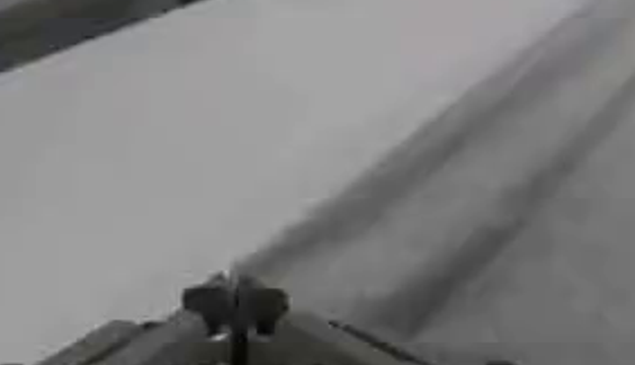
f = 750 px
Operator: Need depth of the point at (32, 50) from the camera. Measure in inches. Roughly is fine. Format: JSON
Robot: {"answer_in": 48}
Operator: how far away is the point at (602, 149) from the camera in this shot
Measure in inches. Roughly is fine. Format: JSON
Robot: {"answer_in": 14}
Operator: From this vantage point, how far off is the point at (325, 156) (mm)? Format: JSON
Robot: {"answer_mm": 393}
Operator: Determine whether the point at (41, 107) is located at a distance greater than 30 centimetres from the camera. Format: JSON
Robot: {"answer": true}
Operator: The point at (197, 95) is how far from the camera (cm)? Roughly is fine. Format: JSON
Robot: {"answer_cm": 45}
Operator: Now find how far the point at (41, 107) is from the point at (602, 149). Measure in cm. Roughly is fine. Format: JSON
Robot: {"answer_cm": 32}
